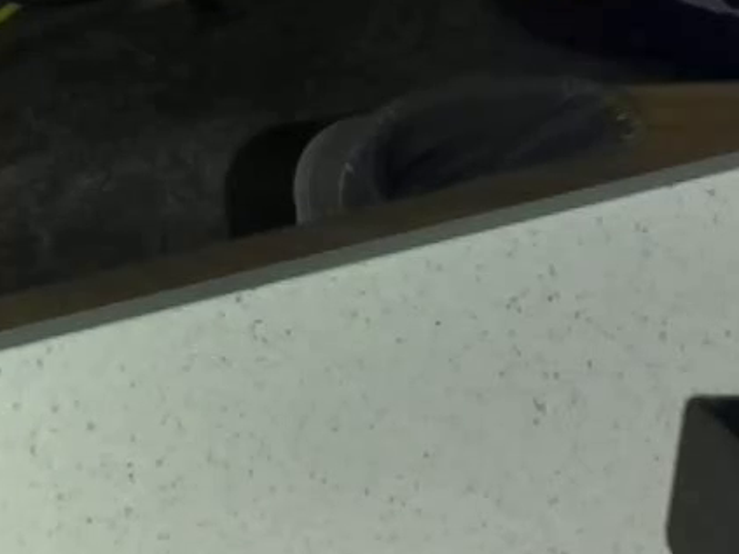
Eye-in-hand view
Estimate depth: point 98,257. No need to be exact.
130 cm.
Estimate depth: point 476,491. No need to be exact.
44 cm.
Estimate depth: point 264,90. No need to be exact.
136 cm.
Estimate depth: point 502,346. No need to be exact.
44 cm.
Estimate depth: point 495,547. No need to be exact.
45 cm.
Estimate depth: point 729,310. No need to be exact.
47 cm.
